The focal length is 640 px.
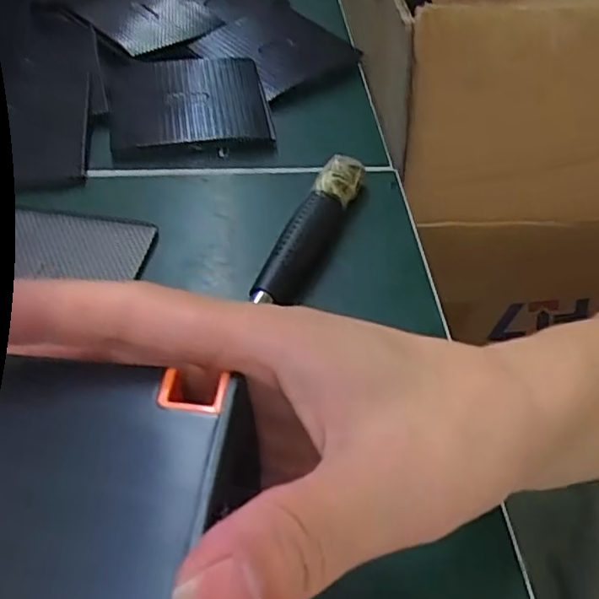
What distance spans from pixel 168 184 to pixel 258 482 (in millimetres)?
272

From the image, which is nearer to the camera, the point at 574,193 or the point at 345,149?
the point at 345,149

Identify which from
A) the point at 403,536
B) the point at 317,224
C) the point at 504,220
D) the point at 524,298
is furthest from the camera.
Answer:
the point at 524,298

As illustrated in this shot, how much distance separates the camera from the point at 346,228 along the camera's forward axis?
1.255ft

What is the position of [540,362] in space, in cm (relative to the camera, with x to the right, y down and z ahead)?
(7.5, 2.0, 19.9)

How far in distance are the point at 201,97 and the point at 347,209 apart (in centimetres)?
14.4

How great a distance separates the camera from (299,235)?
35.9 centimetres

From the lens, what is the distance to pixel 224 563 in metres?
0.129

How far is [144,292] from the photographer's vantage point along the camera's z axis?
16.4 cm

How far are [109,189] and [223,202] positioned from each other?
0.073 m

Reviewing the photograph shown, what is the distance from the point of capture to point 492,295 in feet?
1.757

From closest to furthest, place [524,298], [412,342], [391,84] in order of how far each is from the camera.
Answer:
[412,342]
[391,84]
[524,298]

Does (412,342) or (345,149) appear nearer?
(412,342)

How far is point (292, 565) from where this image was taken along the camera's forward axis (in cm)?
13.5

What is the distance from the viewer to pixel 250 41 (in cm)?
48.9

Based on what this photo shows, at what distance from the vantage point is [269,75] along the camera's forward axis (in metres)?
0.483

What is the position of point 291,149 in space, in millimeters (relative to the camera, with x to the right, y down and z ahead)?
(-5, -103, 436)

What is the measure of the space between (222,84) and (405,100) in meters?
0.134

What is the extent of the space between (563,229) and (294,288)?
0.266 metres

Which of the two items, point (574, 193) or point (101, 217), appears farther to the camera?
point (574, 193)

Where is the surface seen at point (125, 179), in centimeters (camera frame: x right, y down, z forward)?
(-11.3, -7.8, 41.1)

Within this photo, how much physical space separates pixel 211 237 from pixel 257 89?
0.487 feet

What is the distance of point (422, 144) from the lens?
1.471 ft
